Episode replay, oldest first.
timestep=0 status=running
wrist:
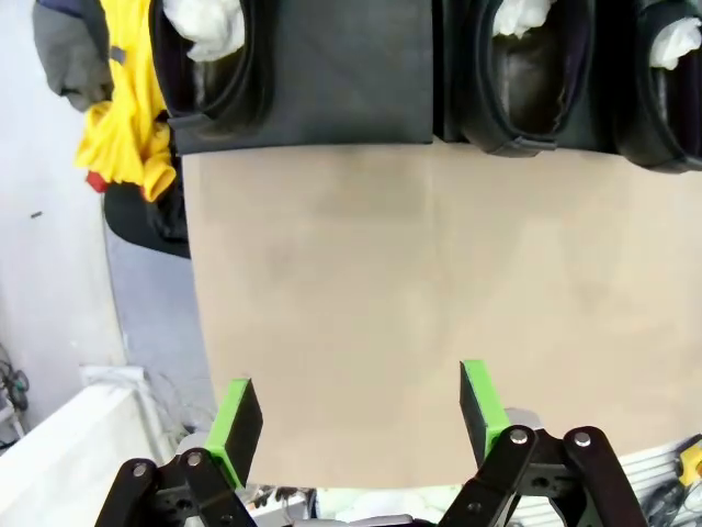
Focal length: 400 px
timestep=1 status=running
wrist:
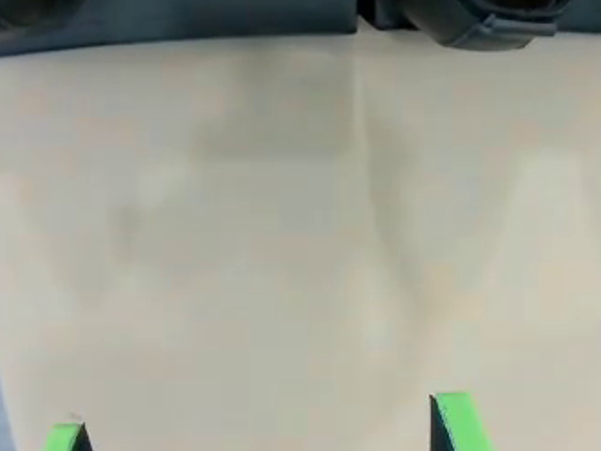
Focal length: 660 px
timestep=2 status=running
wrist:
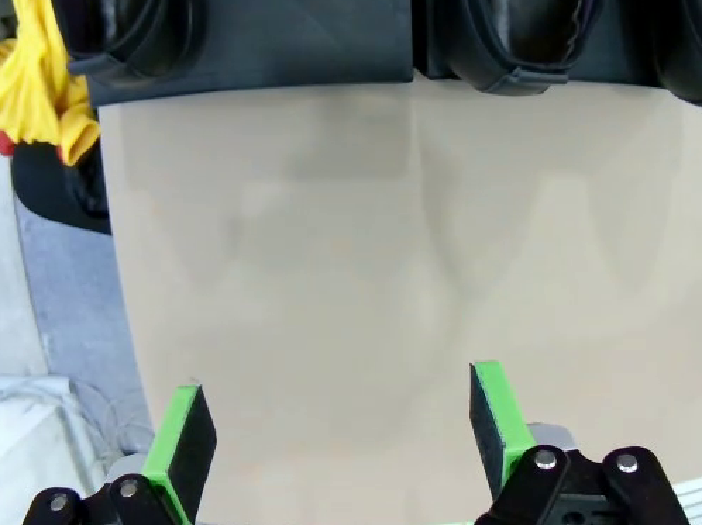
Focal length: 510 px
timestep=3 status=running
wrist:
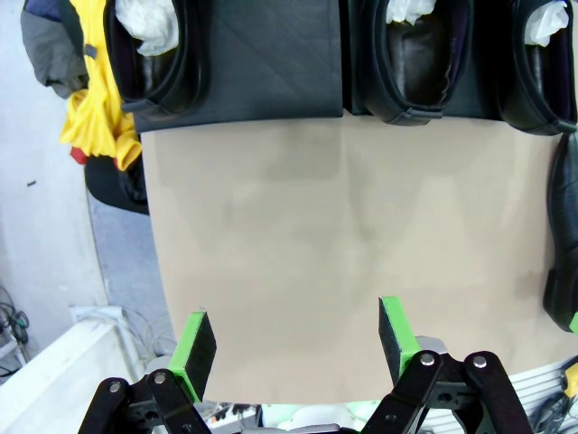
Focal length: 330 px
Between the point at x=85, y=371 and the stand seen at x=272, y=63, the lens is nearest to the stand seen at x=272, y=63.
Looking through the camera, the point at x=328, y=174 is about 37 centimetres away.
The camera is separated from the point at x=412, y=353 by 10 centimetres.
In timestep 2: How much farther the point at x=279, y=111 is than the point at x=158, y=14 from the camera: 16 centimetres.
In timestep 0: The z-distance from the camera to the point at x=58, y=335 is 150 centimetres.
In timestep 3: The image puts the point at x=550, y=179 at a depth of 34 centimetres.
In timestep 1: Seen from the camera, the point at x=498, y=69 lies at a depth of 36 centimetres.
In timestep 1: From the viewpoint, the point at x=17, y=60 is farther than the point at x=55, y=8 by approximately 11 centimetres.
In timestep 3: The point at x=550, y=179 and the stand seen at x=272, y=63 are 38 centimetres apart.
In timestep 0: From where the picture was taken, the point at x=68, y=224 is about 136 centimetres away.
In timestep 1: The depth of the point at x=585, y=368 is 40 centimetres.
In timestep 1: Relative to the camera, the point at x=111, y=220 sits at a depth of 38 centimetres.
